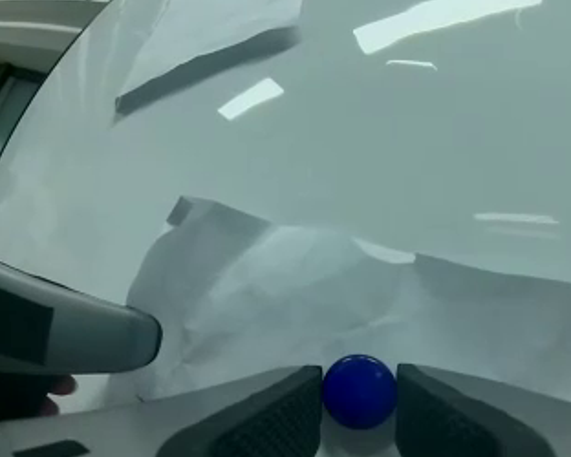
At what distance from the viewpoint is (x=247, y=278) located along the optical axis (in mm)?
131

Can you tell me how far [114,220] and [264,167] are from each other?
12.4 cm

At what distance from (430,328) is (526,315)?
0.04m

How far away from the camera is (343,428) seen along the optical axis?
0.10 metres

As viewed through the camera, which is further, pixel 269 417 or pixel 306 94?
pixel 306 94

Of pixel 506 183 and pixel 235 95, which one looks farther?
pixel 235 95

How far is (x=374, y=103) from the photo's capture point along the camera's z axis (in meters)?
0.14

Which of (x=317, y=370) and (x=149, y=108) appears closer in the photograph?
(x=317, y=370)

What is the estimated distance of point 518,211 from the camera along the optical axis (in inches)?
3.53

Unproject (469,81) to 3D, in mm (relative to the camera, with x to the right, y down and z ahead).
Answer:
(97, -84, 119)

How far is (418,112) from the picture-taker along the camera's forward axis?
0.410 ft

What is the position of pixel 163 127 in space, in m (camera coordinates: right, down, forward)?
(-0.096, -0.077, 0.210)

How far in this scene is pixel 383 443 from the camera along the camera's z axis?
0.09m

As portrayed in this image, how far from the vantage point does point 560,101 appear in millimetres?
92

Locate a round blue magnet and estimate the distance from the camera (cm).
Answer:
(357,388), 10.1 cm

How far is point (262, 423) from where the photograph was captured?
0.07 m

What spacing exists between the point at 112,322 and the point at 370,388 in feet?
0.34

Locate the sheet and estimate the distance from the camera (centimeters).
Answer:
(509,306), 8.1 centimeters
